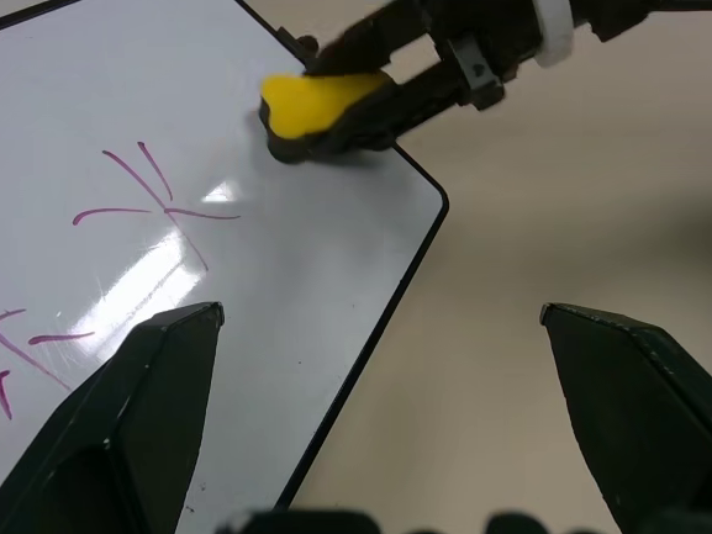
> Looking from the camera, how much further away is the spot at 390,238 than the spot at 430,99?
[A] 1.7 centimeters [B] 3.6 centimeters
B
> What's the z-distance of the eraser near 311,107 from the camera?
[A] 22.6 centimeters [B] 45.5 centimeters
A
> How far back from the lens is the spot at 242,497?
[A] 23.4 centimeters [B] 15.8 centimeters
B
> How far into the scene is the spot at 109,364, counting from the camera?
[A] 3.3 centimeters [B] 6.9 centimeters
B
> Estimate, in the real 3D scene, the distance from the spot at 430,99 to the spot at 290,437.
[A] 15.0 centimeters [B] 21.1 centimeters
A
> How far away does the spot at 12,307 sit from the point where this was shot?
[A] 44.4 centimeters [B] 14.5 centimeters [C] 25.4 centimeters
B
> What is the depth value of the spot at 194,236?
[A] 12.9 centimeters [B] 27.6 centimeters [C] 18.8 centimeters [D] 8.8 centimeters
C
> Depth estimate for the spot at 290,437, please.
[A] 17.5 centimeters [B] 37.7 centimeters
A
